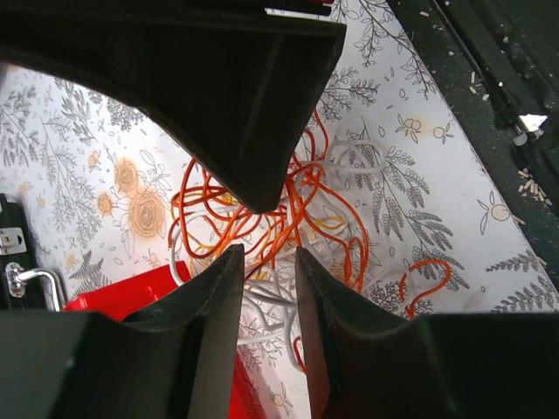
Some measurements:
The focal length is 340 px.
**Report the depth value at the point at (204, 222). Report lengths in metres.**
0.263 m

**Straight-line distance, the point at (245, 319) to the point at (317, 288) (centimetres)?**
16.6 cm

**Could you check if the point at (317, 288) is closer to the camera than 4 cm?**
No

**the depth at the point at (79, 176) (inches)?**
13.2 in

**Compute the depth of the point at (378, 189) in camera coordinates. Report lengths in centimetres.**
20.1 cm

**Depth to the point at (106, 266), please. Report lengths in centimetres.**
32.0 cm

